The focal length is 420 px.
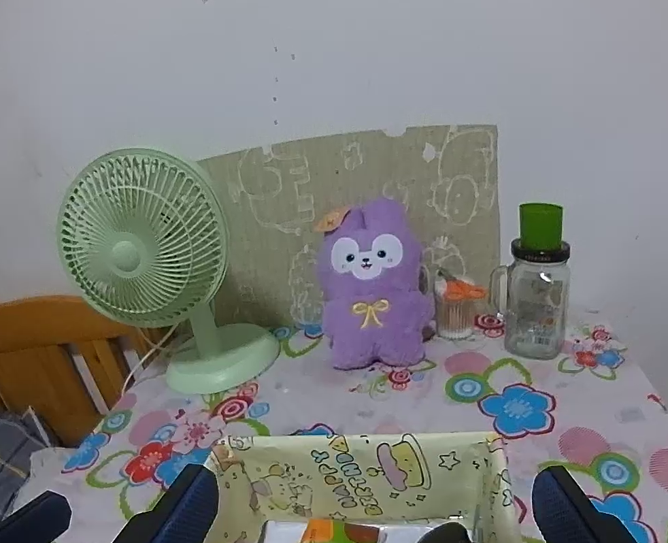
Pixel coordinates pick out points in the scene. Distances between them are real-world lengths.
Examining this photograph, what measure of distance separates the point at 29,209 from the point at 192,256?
0.542m

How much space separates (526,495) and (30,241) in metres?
0.930

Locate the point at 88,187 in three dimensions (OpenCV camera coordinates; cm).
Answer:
(-26.9, -10.4, 40.1)

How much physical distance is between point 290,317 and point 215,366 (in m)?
0.166

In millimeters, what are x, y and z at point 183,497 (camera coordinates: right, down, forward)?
(-39, 54, 88)

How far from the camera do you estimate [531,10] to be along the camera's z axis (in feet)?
1.496

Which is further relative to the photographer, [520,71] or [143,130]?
[143,130]

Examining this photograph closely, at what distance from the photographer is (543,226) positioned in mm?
426

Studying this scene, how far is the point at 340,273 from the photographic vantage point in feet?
1.729

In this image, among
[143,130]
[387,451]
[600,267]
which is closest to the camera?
[387,451]

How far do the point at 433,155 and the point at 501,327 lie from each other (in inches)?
10.20

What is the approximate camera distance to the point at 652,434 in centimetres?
30.3

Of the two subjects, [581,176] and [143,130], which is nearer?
[581,176]

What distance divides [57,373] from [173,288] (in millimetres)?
597

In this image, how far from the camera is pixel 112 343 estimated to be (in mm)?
727

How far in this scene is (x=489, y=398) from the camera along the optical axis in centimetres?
41.3

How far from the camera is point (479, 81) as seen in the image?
509 millimetres

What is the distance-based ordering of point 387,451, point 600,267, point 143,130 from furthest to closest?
1. point 143,130
2. point 600,267
3. point 387,451

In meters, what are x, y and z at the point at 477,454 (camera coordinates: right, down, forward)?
(0.091, 0.115, 0.238)

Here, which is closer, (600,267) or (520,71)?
(520,71)

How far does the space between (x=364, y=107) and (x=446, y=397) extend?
1.288 ft

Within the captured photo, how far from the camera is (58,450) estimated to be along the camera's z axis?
602mm

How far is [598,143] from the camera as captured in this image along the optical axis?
498 millimetres
